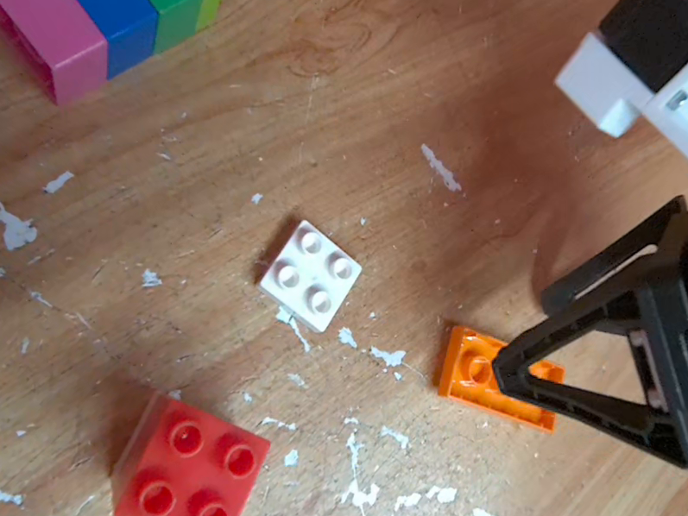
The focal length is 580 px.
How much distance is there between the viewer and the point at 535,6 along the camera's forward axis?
0.320m

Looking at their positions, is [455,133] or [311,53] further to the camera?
[455,133]

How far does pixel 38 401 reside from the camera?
0.686ft

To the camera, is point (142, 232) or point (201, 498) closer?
point (201, 498)

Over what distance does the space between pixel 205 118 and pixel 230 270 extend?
0.058 meters

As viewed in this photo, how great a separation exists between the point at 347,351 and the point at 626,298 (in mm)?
116

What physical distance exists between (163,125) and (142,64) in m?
0.023

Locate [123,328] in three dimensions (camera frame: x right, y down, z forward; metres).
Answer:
(-0.077, 0.024, 0.221)

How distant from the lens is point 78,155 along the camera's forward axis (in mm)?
225

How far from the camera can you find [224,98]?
24.8cm

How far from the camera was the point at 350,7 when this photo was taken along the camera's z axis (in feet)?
0.905

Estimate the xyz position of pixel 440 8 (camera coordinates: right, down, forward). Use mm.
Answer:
(51, -118, 295)

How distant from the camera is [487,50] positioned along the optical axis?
303mm

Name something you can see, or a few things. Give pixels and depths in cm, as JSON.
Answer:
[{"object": "red lego brick", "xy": [189, 475], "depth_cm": 16.7}]

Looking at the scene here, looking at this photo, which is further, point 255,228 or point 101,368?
point 255,228

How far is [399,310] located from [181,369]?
94mm

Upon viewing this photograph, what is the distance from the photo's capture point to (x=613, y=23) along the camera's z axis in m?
0.197

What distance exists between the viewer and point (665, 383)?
0.611 feet
